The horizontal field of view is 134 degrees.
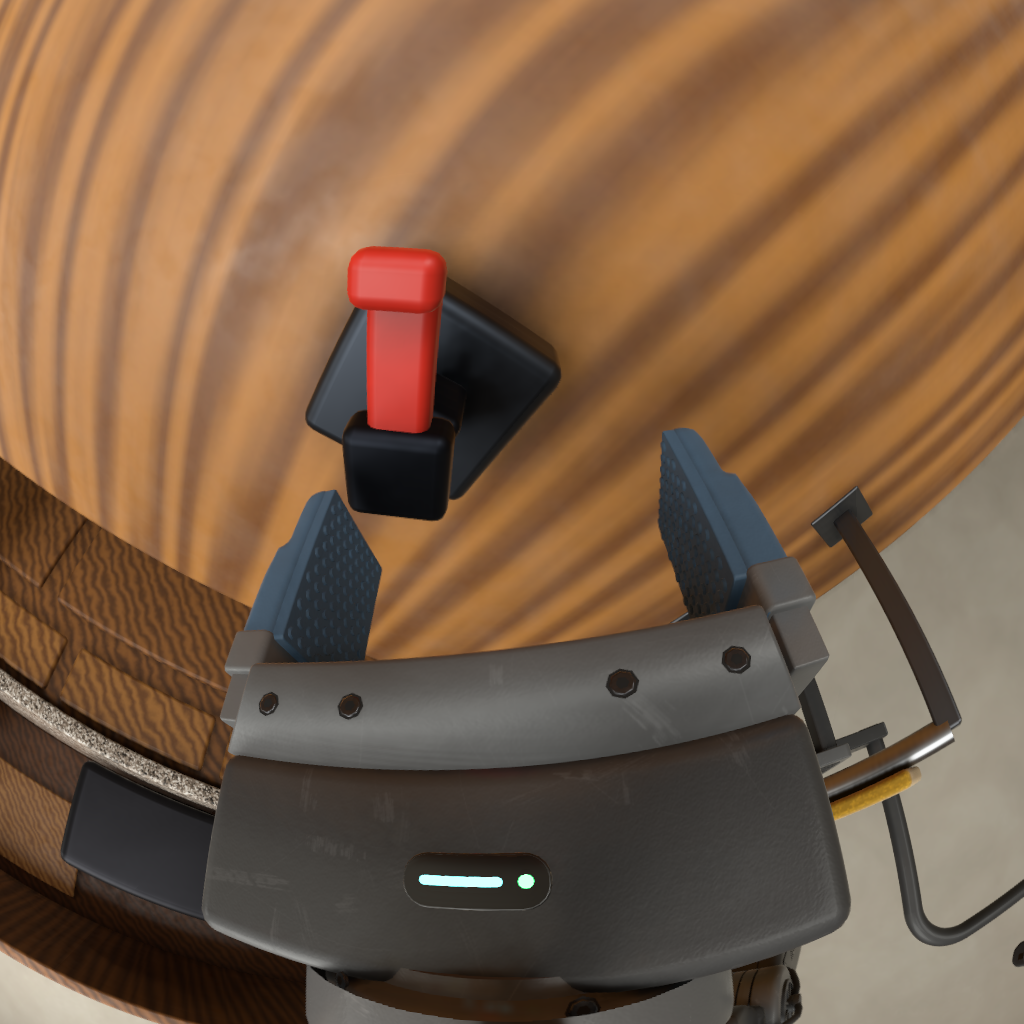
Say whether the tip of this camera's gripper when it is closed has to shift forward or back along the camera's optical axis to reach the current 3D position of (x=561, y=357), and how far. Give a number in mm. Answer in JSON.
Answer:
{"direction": "forward", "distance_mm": 69}

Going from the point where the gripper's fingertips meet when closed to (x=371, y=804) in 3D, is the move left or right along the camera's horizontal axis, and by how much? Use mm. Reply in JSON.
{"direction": "left", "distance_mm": 18}

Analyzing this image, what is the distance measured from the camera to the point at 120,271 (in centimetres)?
14.6

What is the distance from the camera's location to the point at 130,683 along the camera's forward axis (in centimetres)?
79.2

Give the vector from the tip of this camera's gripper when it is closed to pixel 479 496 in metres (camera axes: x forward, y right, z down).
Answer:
(0.129, -0.017, -0.008)

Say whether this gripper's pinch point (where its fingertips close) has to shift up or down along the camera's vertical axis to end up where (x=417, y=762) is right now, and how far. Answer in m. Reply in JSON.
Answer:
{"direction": "down", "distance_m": 0.037}

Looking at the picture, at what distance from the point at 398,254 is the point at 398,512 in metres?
0.086

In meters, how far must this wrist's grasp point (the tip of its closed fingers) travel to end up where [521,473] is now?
0.120

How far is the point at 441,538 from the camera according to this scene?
0.285m

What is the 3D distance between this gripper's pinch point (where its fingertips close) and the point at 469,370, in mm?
69

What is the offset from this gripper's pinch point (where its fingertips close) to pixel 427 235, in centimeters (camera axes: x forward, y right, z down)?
(2.9, -3.4, -11.7)

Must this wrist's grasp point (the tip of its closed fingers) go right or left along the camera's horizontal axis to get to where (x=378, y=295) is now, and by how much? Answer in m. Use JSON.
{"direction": "left", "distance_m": 0.029}

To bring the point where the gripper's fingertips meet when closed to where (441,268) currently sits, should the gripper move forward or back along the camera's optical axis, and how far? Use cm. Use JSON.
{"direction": "back", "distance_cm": 4.3}

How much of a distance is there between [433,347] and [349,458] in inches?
1.76

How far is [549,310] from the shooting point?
185mm

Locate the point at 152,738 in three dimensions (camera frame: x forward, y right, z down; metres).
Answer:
(0.752, -0.926, 0.583)

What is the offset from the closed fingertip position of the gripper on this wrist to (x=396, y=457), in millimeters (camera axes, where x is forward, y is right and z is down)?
(0, -33, -16)

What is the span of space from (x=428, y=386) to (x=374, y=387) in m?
0.016

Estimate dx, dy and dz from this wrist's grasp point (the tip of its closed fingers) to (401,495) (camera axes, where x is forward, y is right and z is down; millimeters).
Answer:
(10, -34, -4)

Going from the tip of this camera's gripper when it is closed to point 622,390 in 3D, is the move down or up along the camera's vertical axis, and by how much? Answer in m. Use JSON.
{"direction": "up", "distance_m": 0.060}
